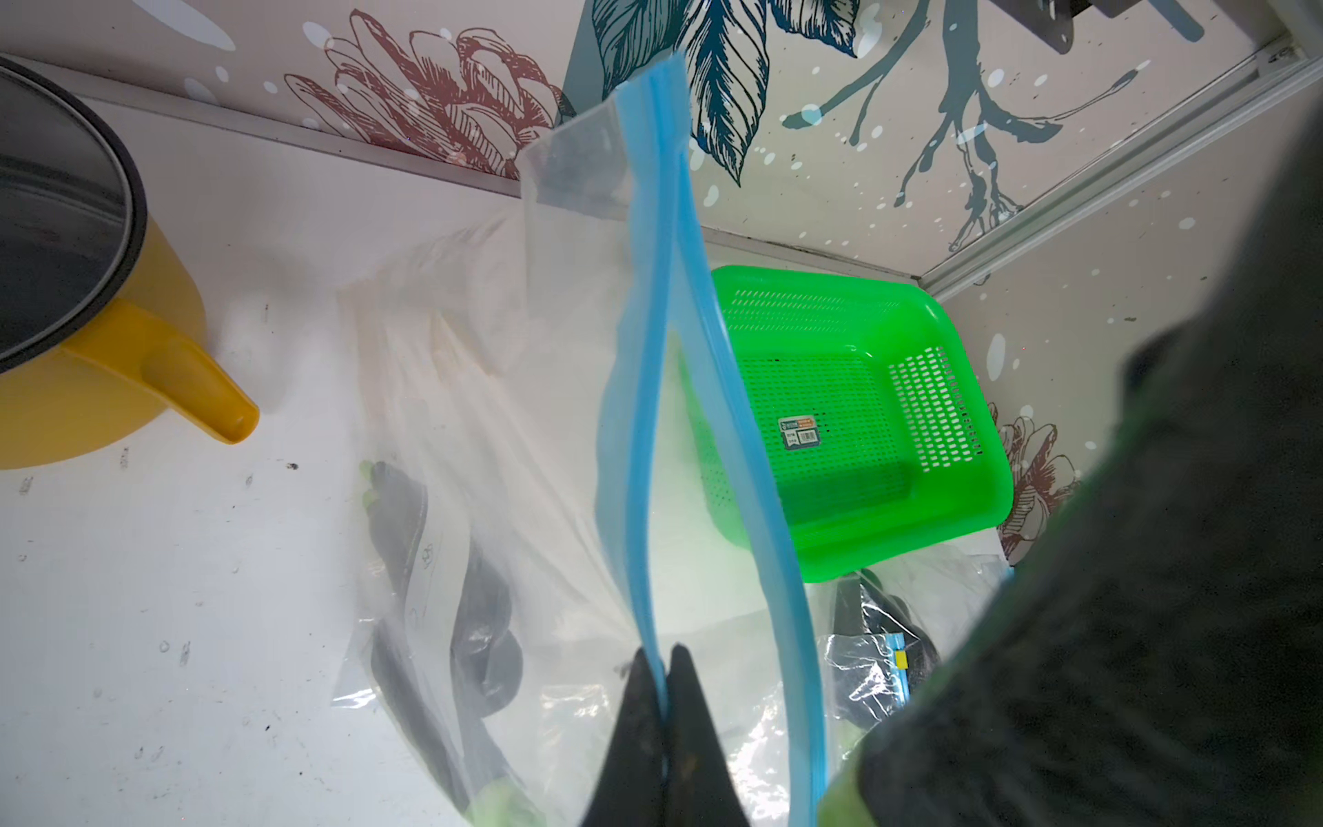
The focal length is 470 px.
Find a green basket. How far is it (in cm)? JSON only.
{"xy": [865, 397], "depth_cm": 59.1}
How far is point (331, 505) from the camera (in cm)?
32.0
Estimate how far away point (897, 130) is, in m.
0.522
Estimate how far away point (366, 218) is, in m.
0.397
